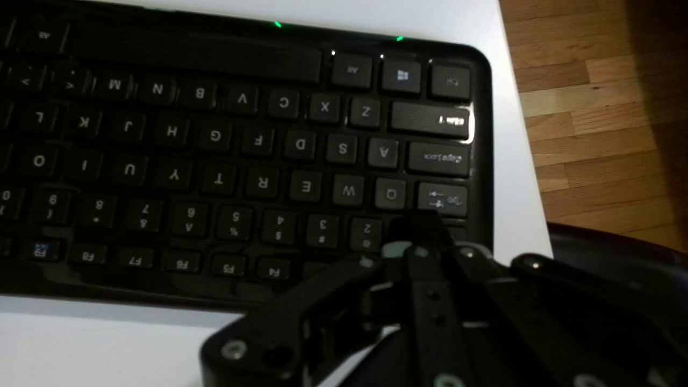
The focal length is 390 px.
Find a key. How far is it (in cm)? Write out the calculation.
Location: (436, 159)
Opposite edges: (407, 157), (468, 161)
Apparent size = √((468 − 407)² + (161 − 157)²) = 61 px
True size ≈ 2.8 cm
Depth = focal length × true size ÷ apparent size = 390 × 2.8 ÷ 61 = 17.9 cm
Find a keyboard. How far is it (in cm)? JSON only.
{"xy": [226, 144], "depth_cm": 17.5}
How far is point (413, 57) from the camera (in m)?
0.19
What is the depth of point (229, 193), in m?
0.17
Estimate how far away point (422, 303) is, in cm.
9.4
